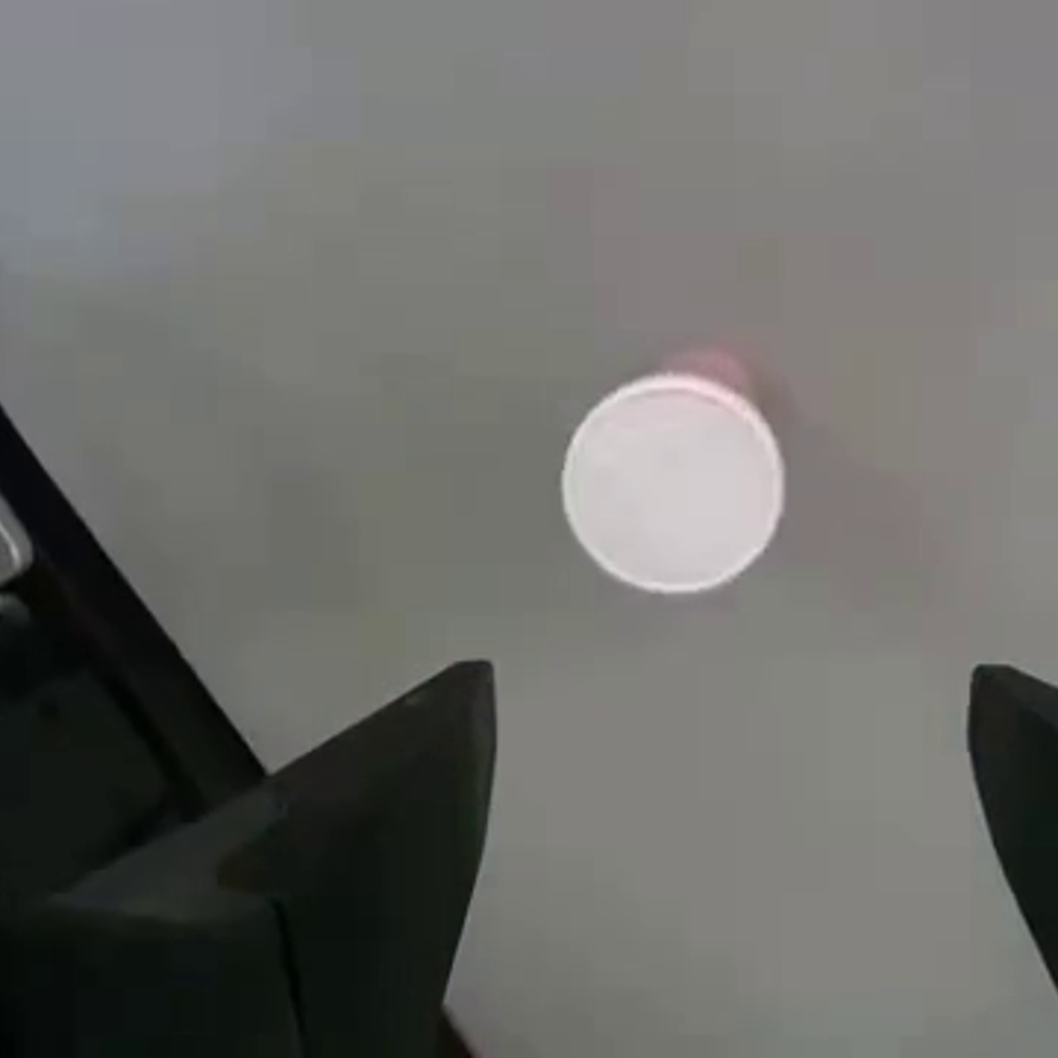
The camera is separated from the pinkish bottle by 0.13 metres.
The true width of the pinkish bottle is 0.03 metres.
